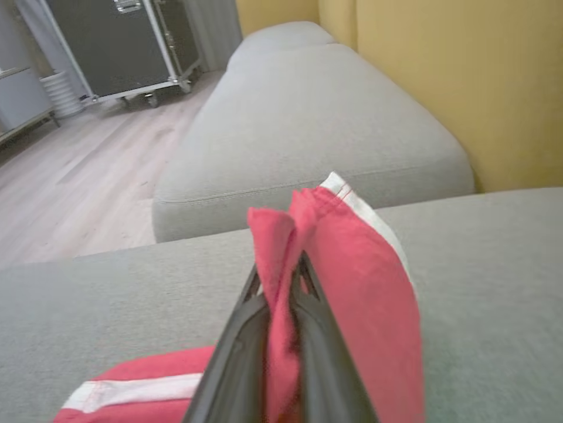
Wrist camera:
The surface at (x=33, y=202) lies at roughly 138.9 cm from the camera.
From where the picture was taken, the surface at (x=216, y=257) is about 29.1 cm away.
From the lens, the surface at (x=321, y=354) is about 6.0 cm away.
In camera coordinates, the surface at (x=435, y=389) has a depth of 15.7 cm.
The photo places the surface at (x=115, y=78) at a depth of 224.9 cm.
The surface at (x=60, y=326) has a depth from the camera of 24.3 cm.
